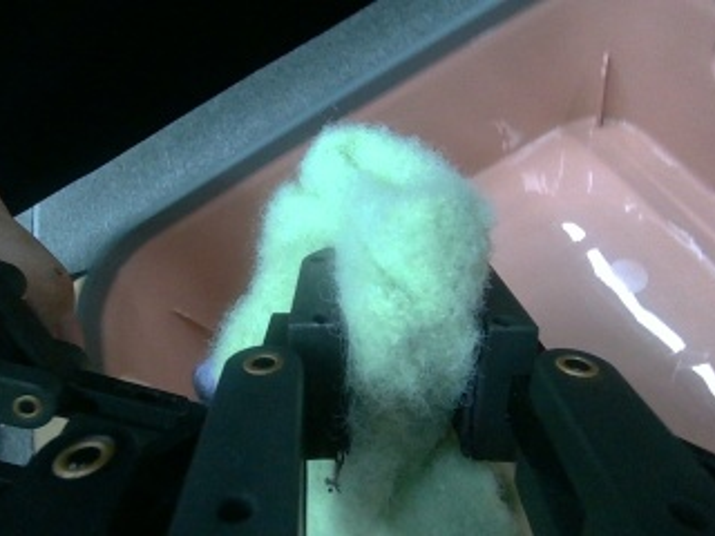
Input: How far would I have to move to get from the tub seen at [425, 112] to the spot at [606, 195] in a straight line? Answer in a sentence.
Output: The distance from the tub seen at [425, 112] to the spot at [606, 195] is 9.4 cm.
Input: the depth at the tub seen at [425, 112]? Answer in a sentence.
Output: The image puts the tub seen at [425, 112] at a depth of 21.3 cm.
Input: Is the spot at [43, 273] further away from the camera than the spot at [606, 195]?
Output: no
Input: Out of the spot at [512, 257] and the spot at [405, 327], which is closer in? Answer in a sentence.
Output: Checking the spot at [512, 257] against the spot at [405, 327], the one with less depth is the spot at [405, 327].
